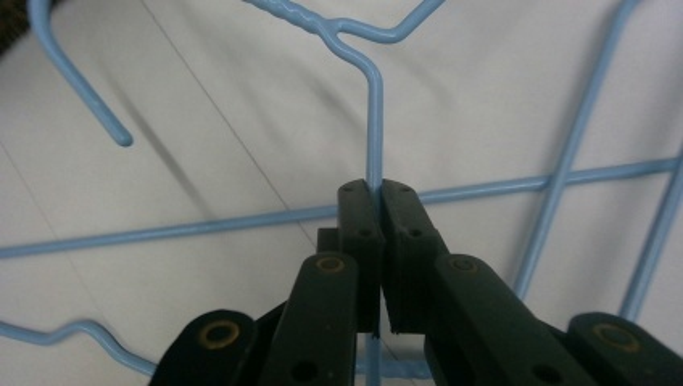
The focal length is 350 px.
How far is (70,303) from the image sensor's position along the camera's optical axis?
14.9 cm

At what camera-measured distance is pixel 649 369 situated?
0.153 ft

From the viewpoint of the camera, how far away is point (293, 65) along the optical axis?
0.459 feet

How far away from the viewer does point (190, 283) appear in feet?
0.463

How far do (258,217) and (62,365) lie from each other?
107mm

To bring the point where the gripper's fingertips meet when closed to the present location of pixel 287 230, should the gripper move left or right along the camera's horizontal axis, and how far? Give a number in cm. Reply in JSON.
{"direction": "left", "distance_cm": 3.0}

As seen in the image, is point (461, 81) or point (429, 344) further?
point (461, 81)

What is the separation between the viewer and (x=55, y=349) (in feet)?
0.487

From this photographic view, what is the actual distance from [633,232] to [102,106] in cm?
21.1

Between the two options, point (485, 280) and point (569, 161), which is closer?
point (485, 280)

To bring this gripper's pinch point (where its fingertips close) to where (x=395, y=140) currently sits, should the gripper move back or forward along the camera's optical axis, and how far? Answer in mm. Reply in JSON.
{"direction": "forward", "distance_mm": 20}

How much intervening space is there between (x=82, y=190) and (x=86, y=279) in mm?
38

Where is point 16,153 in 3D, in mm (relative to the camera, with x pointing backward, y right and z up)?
(-157, -146, 17)

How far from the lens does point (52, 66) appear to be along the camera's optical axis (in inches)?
6.16

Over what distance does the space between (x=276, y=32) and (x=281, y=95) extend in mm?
26

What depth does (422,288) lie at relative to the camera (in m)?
0.075

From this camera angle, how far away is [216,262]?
0.140 meters

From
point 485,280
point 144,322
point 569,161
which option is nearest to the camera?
point 485,280

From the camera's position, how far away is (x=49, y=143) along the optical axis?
15.5 cm

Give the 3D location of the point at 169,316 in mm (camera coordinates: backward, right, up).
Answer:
(-142, -70, -50)

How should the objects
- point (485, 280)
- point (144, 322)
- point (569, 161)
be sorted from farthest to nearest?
point (144, 322), point (569, 161), point (485, 280)

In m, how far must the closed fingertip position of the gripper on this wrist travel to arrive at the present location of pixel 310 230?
0.032

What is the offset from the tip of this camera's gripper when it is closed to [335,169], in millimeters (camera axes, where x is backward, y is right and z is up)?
(-23, -11, 15)

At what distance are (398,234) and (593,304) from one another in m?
0.091

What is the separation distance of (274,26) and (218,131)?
48mm

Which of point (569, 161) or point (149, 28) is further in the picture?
point (149, 28)

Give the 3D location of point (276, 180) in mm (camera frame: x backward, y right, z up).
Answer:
(-138, -25, 4)
